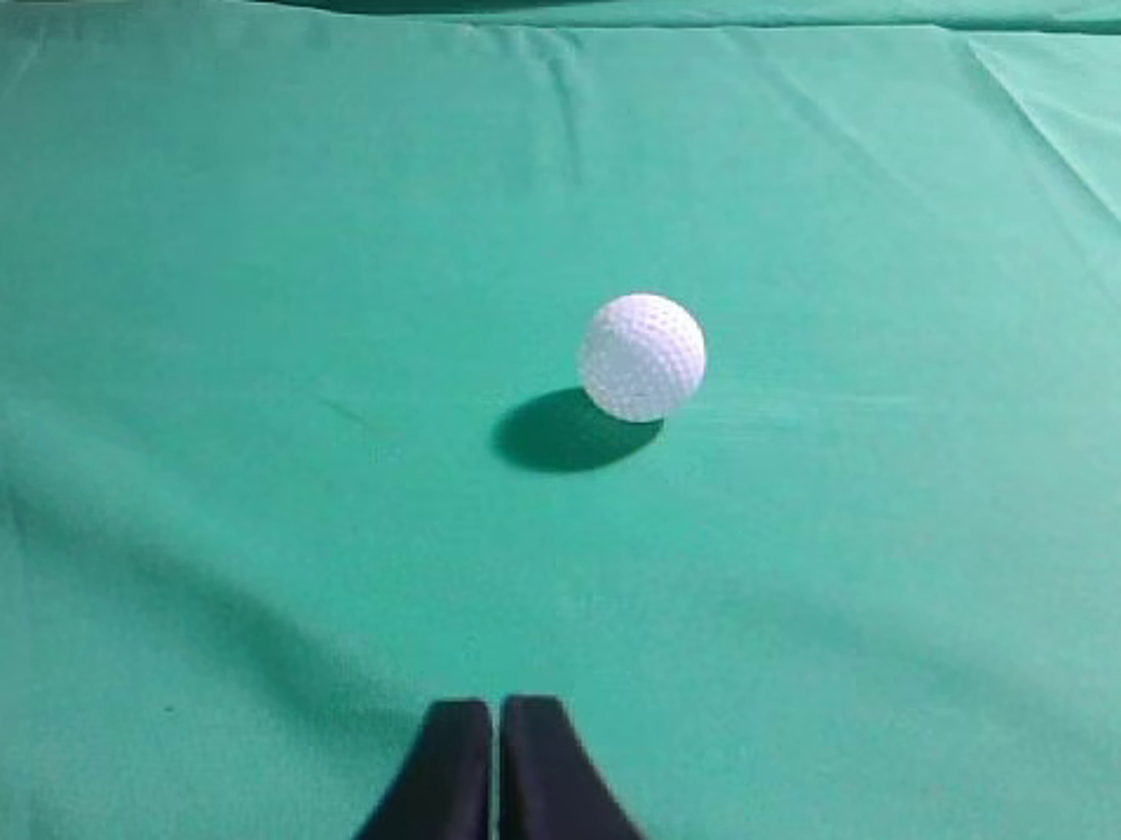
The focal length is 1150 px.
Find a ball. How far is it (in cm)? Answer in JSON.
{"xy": [639, 355], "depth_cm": 31.4}
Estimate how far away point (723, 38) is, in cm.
54.1
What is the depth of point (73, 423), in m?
0.324
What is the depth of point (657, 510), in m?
0.314
